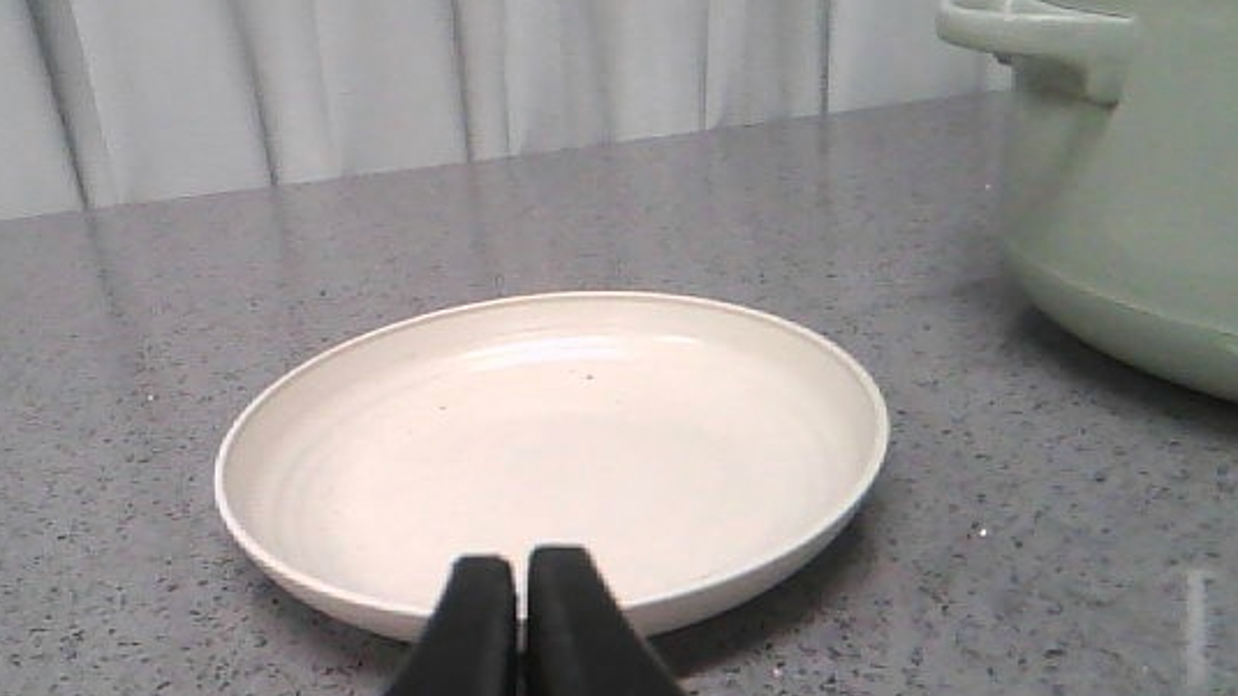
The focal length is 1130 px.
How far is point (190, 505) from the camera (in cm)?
35.7
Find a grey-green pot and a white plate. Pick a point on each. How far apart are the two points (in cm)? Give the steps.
Grey-green pot: pixel (1169, 183), depth ~ 32.4 cm
White plate: pixel (551, 438), depth ~ 36.4 cm
Difference across the image ~ 19.0 cm
Depth difference = 36.4 - 32.4 = 4.0 cm
Straight-line distance = sqrt(difference across the image**2 + depth difference**2) = sqrt(19.0**2 + 4.0**2) = 19.4 cm
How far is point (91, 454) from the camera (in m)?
0.394
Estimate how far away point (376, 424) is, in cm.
37.7
